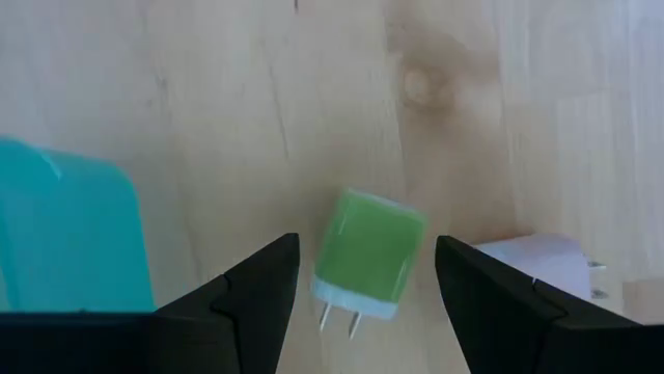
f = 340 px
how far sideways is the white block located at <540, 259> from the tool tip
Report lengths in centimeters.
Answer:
Just about 6.7 centimeters right.
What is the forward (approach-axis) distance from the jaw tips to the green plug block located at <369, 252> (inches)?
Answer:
Roughly 0.5 inches ahead of the tips.
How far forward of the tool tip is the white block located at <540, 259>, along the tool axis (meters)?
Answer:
Roughly 0.013 meters.
